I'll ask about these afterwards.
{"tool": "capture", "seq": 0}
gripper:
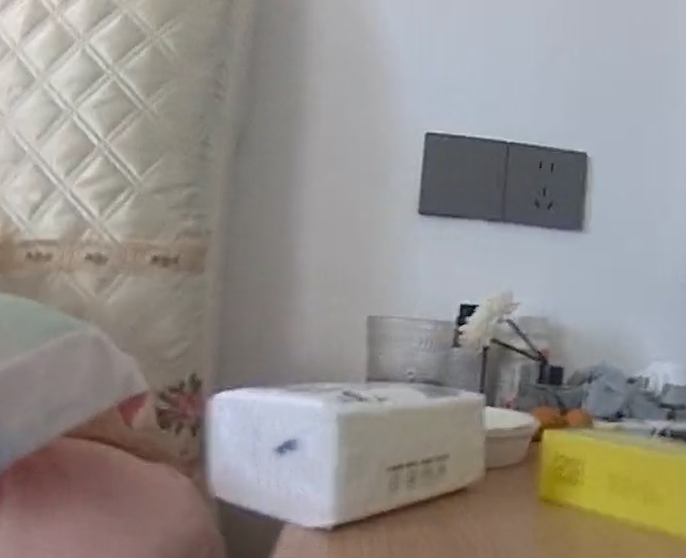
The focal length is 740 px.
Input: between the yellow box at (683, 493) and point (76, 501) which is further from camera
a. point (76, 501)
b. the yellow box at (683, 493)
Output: a.
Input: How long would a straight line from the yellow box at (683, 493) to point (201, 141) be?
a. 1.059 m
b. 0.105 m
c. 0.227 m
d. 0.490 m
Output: d.
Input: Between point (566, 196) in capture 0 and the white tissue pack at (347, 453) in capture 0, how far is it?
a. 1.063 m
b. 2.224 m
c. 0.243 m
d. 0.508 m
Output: d.
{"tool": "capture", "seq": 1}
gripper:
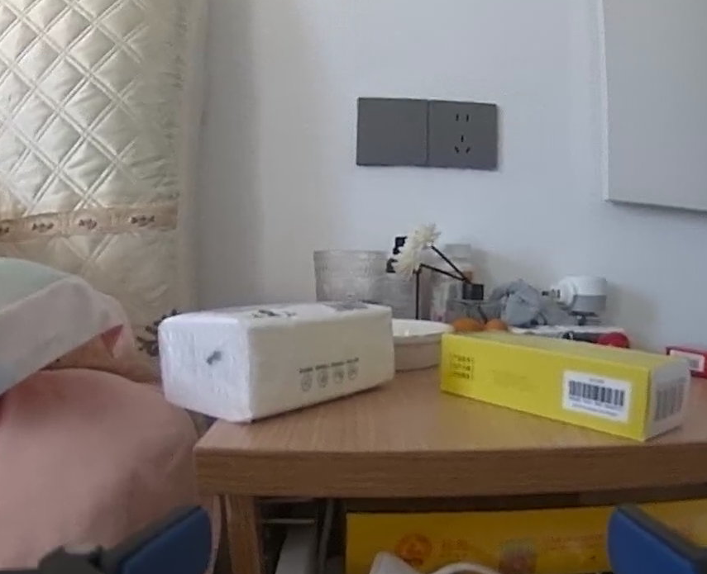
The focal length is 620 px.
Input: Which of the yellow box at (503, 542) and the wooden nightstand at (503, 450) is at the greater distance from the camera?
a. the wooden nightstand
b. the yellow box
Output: b.
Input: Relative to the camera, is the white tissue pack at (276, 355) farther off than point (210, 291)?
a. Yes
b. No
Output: b.
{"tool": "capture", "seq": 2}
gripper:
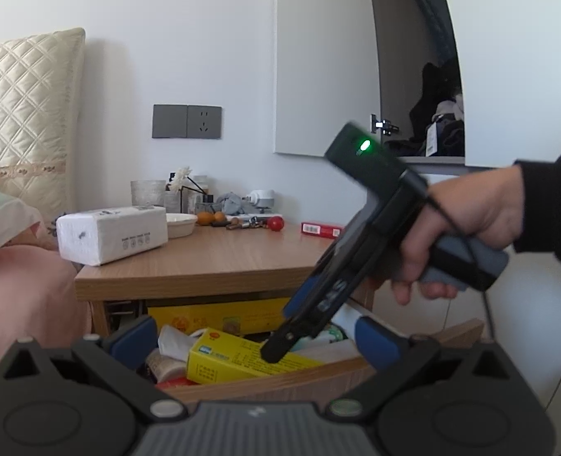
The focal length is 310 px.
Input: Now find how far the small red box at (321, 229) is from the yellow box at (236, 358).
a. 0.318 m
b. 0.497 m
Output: a.
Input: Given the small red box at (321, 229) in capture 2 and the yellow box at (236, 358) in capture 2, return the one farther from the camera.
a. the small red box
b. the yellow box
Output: a.
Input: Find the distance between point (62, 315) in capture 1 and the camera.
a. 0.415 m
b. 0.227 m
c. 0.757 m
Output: a.
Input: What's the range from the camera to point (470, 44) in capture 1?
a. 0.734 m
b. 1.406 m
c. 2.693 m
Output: a.
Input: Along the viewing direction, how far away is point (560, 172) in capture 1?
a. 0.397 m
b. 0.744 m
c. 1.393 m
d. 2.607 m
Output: b.
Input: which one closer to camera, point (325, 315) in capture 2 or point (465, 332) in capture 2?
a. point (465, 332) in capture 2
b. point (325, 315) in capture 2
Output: b.
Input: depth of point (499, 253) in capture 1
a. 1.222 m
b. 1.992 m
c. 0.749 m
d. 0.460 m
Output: c.
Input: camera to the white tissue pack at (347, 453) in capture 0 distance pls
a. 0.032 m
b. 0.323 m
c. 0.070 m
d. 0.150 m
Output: b.
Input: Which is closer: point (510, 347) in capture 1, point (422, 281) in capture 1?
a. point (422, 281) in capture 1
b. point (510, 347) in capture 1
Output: b.
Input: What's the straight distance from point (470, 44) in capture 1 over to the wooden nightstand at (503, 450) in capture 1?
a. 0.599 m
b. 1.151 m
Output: a.
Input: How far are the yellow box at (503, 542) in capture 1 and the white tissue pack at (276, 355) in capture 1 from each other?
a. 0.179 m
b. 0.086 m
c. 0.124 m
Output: a.
